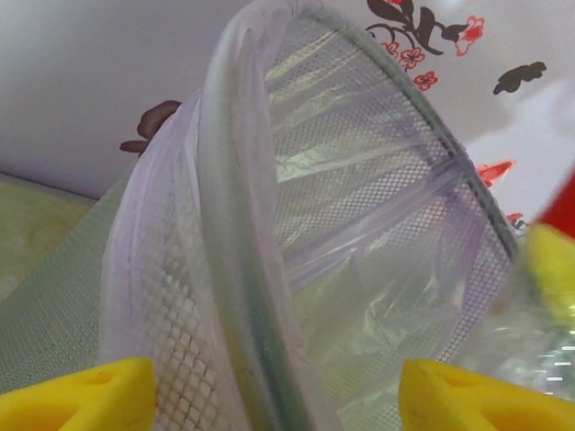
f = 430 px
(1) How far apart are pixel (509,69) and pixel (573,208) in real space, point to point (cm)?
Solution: 22.2
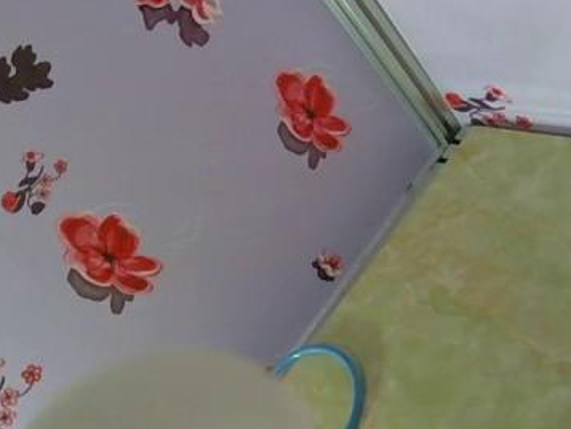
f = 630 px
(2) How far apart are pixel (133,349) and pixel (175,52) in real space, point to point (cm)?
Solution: 31.5
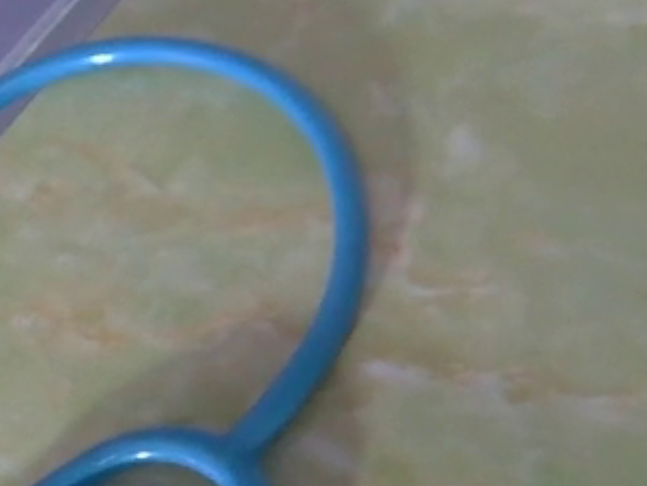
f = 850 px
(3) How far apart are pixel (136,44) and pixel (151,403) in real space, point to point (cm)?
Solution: 11.5
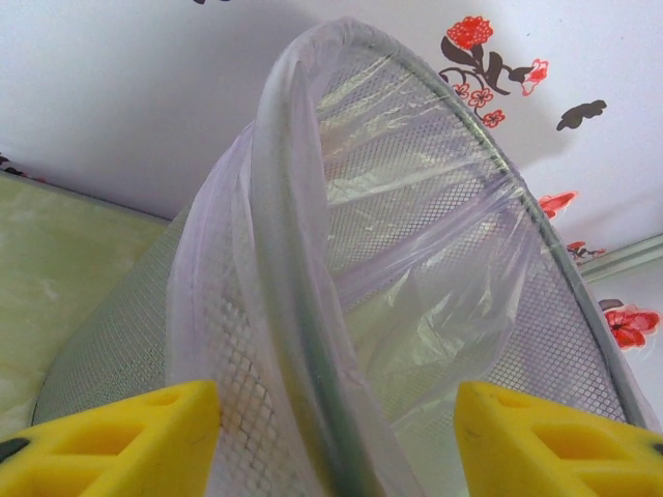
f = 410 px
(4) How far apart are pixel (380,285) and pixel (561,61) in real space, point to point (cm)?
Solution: 22.8
